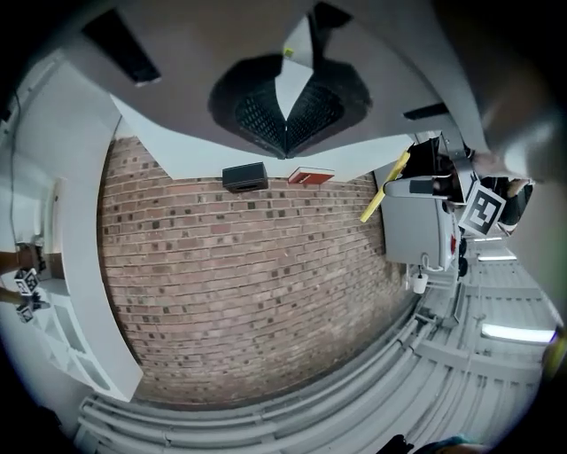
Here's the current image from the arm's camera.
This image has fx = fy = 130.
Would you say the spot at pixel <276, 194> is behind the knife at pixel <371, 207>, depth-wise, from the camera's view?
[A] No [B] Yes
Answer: [B]
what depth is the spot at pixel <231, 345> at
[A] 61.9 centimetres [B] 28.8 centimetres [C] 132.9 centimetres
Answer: [A]
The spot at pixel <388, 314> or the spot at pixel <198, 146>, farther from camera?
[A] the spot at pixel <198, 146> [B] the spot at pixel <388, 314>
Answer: [B]
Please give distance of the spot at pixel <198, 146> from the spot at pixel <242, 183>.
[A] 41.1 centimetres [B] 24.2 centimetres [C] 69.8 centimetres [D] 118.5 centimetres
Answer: [B]
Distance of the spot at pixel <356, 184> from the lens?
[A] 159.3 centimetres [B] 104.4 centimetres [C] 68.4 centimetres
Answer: [B]
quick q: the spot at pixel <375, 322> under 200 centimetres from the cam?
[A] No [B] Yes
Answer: [B]
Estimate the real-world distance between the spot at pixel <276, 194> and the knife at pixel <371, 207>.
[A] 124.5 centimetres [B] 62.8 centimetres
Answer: [B]
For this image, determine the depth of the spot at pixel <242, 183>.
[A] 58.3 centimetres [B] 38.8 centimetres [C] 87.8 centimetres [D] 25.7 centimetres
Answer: [A]
